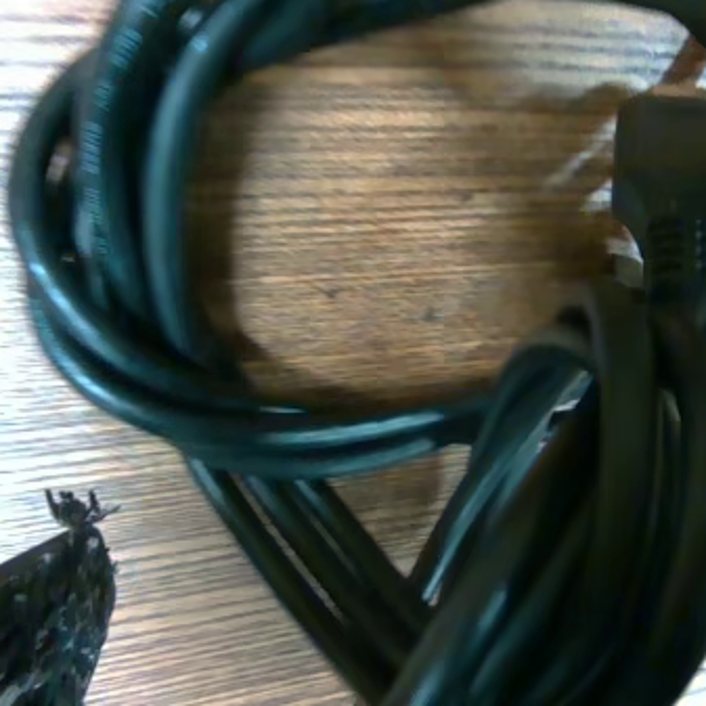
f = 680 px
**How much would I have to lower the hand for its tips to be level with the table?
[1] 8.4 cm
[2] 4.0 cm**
2

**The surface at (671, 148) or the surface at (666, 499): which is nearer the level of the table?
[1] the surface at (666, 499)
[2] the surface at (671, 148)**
2

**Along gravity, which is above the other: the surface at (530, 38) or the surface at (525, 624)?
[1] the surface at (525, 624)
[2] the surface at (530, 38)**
1

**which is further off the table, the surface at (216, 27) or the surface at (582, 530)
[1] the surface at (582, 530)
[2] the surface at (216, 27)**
1

